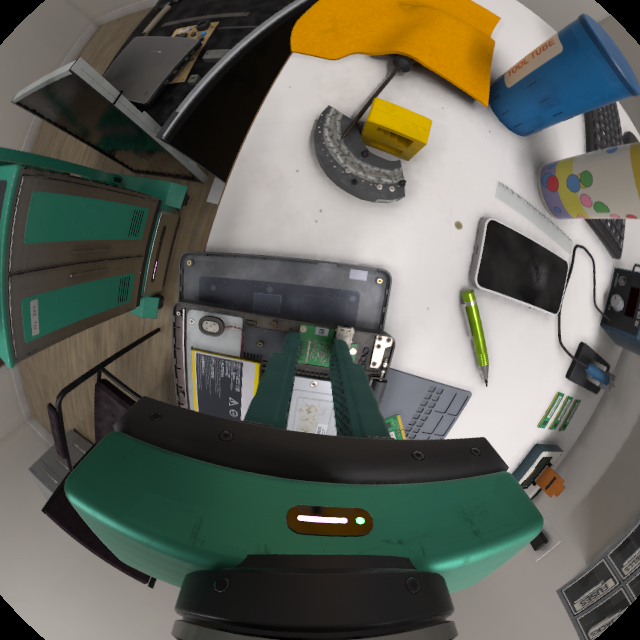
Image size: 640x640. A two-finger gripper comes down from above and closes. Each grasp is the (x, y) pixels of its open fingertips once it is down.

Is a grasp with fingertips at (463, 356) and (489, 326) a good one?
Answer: Yes

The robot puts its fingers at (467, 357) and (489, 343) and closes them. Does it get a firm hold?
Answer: Yes

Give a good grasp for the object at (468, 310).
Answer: [[462, 350], [489, 334]]

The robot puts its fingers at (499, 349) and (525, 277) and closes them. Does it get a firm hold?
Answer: No

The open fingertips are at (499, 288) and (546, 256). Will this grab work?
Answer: No

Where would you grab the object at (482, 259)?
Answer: [[516, 309], [531, 233]]

